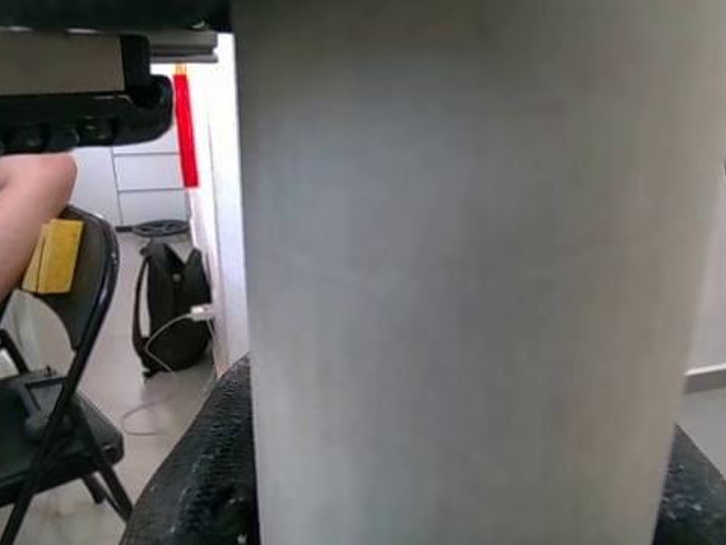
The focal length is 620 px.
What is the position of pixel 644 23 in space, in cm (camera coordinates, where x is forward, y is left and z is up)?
(4.8, -2.2, 1.9)

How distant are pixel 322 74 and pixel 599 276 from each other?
30mm

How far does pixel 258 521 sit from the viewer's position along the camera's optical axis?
61 mm

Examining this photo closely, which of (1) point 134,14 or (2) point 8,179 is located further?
(2) point 8,179

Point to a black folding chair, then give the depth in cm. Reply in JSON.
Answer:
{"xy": [6, 444], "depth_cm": 83.0}

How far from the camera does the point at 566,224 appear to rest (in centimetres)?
5.2

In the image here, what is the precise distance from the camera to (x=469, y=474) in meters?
0.059

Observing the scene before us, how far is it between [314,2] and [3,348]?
1.142 m

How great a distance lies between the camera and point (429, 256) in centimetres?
5.4

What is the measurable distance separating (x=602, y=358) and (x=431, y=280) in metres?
0.018

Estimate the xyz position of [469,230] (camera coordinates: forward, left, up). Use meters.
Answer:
(0.053, -0.009, 0.004)

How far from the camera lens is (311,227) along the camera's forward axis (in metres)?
0.057

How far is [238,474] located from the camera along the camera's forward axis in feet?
0.207

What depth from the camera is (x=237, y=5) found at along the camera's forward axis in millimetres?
57

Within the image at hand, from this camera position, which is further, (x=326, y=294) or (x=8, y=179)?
(x=8, y=179)

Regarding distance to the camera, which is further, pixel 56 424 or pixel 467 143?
pixel 56 424

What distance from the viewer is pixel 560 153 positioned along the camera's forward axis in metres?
0.050
